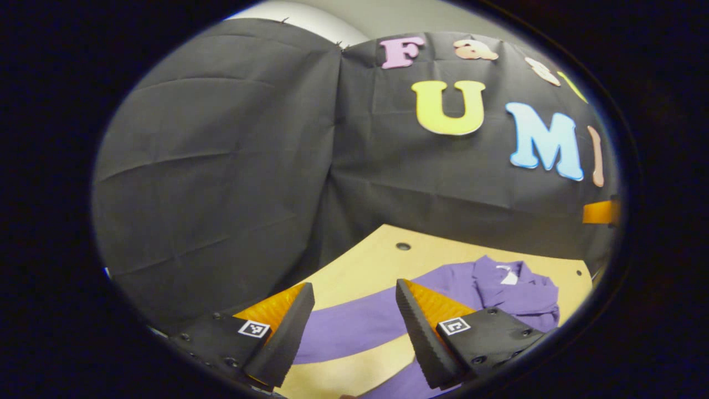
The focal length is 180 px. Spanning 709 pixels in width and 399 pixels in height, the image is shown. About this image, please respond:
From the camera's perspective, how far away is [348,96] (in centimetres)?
95.6

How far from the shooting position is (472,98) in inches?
21.38

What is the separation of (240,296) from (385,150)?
3.969 ft

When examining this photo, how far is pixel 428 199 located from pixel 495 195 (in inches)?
12.41

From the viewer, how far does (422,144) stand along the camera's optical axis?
737 millimetres

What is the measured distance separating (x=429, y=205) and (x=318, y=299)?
25.12 inches

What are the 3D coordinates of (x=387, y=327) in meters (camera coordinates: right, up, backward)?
(0.070, -0.295, -0.281)

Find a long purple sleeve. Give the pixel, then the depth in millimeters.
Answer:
(354, 326), 287 millimeters

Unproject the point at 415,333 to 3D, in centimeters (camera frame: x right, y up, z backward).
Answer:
(3.6, -8.6, -7.3)

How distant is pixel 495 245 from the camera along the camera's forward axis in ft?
1.896

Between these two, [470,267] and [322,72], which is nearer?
[470,267]

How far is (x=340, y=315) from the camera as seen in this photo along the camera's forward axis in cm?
31.9

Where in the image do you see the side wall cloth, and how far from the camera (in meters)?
[221,165], 0.616 meters

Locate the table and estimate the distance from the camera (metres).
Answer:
(371, 266), 0.517 metres

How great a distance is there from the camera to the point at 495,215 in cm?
57.0

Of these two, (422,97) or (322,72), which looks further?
(322,72)

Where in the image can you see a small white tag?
[507, 279]

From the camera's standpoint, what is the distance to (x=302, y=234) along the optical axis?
3.423 ft

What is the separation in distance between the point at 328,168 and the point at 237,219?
0.659m

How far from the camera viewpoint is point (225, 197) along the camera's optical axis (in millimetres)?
653

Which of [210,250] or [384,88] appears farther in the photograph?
[384,88]
